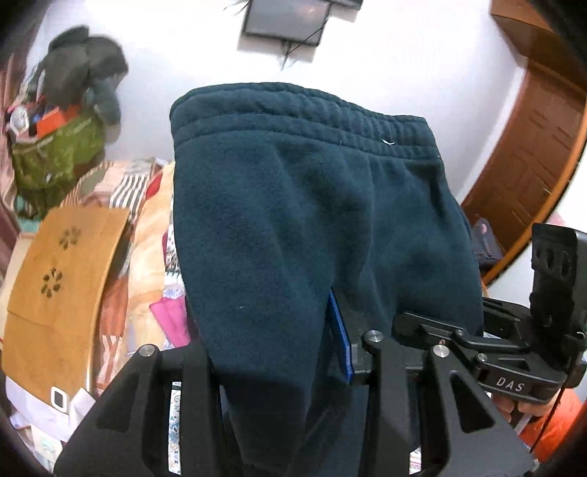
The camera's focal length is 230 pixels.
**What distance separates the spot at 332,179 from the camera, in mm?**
It's about 117 millimetres away.

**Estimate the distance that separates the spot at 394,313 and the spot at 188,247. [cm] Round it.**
Around 13 centimetres, point to point.

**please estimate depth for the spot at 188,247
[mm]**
Estimated at 80 millimetres.

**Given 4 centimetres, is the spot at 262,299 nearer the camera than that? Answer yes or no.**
no

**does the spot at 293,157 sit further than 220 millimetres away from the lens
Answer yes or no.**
no

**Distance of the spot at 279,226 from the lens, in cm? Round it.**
Roughly 10 centimetres.

